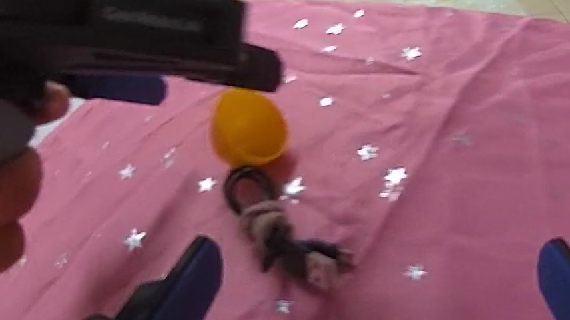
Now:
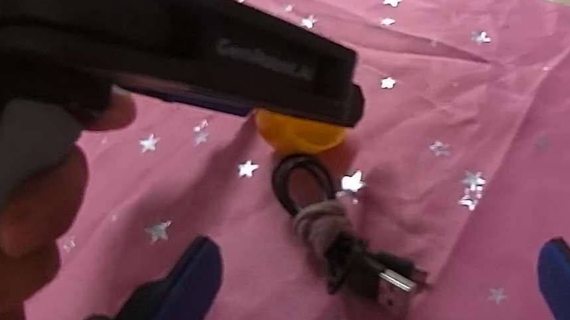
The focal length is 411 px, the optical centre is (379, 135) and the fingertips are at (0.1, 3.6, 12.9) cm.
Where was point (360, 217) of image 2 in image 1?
[298, 215]
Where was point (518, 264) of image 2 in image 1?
[437, 244]
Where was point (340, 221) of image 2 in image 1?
[277, 215]
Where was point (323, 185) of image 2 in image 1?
[265, 189]
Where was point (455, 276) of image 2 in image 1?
[377, 257]
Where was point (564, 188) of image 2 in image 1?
[482, 176]
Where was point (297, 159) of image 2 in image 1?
[244, 170]
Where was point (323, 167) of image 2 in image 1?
[266, 175]
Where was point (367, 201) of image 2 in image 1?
[305, 201]
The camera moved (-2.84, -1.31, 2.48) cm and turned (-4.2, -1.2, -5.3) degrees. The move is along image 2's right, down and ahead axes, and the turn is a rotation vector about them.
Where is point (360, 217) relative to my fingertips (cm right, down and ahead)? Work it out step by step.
In image 1: (298, 215)
Lens distortion: small
With the camera's turn undone = (298, 215) rotated by (4.2, 1.2, 5.3) degrees = (302, 177)
Disparity in x = 302 - 360 = -58 px
Pixels from centre = 302 - 379 = -77 px
Depth = (focal length * move right - pixels from centre * move ahead) / disparity = (411 * (-2.84) - (-77) * 2.48) / (-58) = (-1167.24 - (-190.96)) / (-58) = -976.28 / (-58) = 16.8 cm
Right of the camera = (x - centre x) * depth / focal length = (360 - 379) * 16.8 / 411 = -0.8 cm
Down from the camera = (y - centre y) * depth / focal length = (217 - 135) * 16.8 / 411 = 3.4 cm
From the fingertips = (right, down, depth) - fingertips = (-0.8, 3.4, 16.8) - (0.1, 3.6, 12.9) = (-0.9, -0.2, 3.9) cm
Between the fingers? no
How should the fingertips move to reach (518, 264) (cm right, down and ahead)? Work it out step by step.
In image 1: (437, 244)
Lens distortion: too large to triangulate
Estimated depth ≈ 13.8 cm
Right of the camera ≈ 5.0 cm
Down from the camera ≈ 4.7 cm
From the fingertips = (right, down, depth) - fingertips = (5.0, 4.7, 13.8) - (0.1, 3.6, 12.9) = (4.9, 1.1, 0.9) cm
Between the fingers? maybe
